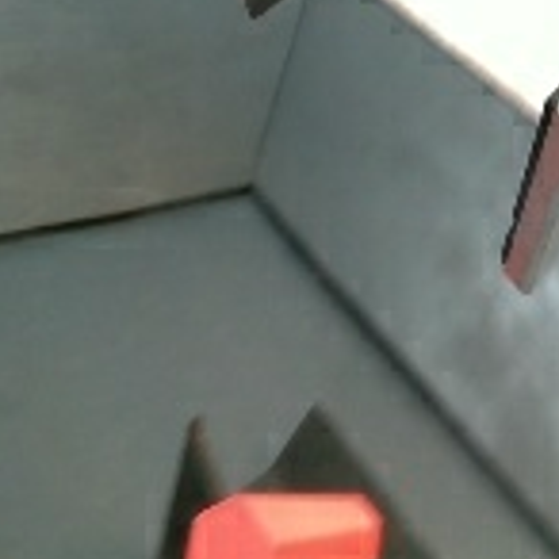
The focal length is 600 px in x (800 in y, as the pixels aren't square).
Query: Tell me the distance from the viewpoint to the point at (112,534). Tell me briefly.
Result: Maybe 12.6 in.
Query: Tell me the distance from the viewpoint to the point at (139,162). Tell me briefly.
Result: Maybe 19.3 in.
Query: Tell me the distance from the viewpoint to the point at (70,135). Tell me briefly.
Result: Maybe 17.9 in.
